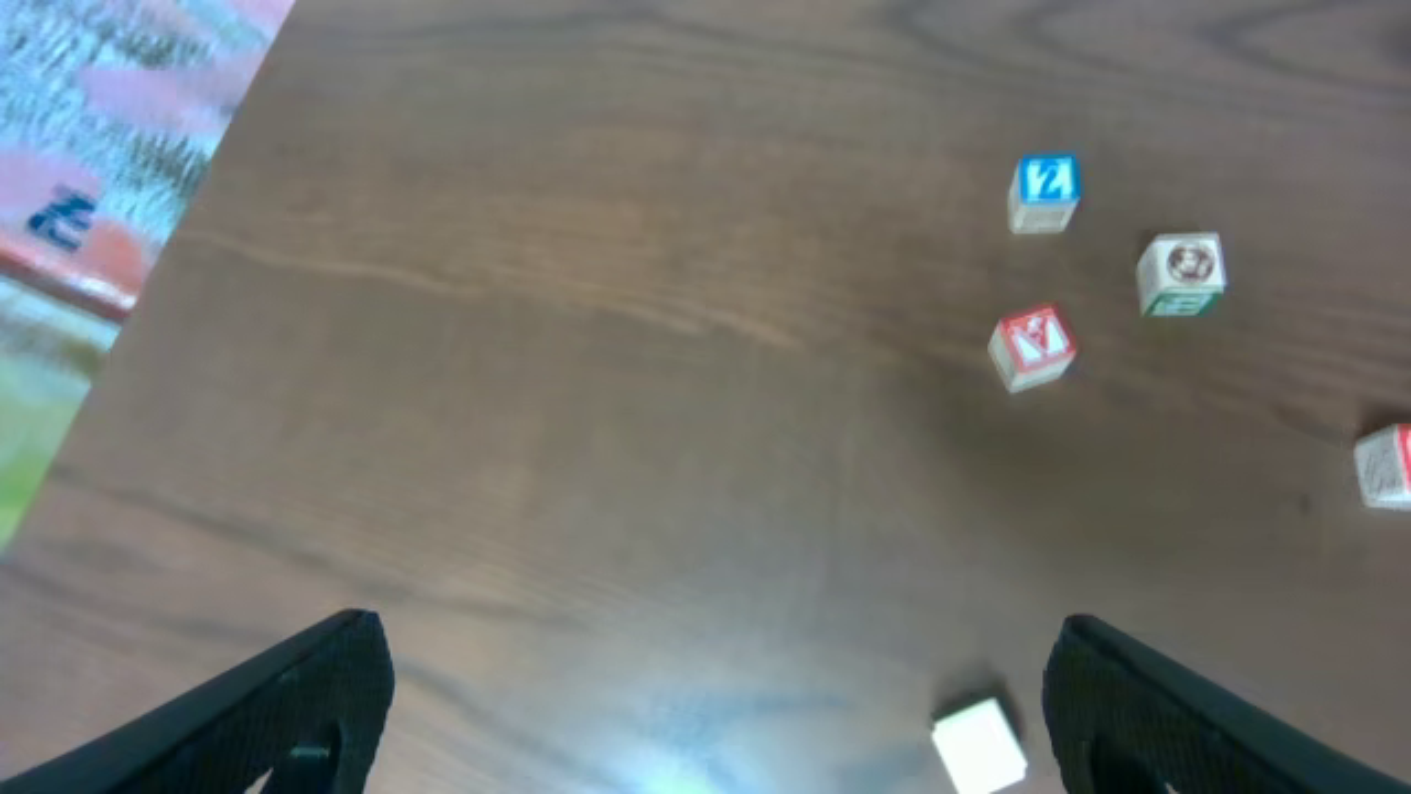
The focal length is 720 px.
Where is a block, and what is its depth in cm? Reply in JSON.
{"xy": [1182, 261], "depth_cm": 36.4}
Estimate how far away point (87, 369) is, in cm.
75.9
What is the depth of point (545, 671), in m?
0.393
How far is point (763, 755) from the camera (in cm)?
35.8
